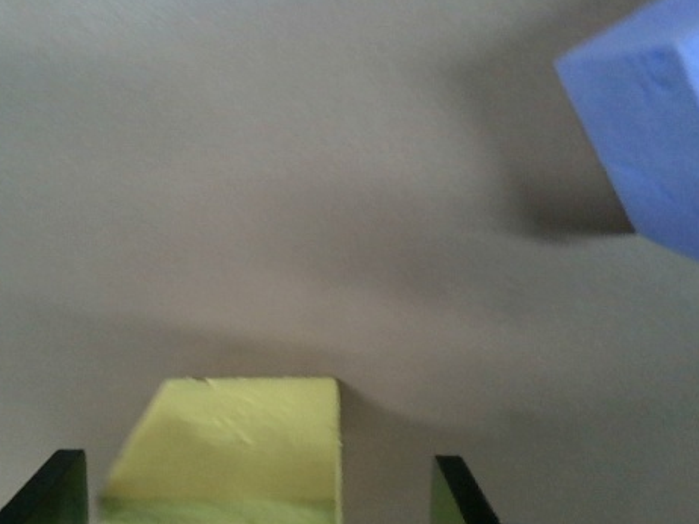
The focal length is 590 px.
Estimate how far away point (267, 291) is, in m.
0.188
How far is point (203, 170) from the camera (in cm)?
17.8
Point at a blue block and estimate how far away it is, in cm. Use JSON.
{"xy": [674, 87], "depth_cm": 11.2}
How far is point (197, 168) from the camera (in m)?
0.178
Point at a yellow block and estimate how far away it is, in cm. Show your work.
Pixel: (220, 500)
Endpoints: (102, 499), (339, 499)
Span in the image = 339 − 102 = 237 px
Real span ≈ 5.7 cm
Distance from the camera = focal length × real span / span in the image = 590 × 5.7 / 237 = 14.2 cm
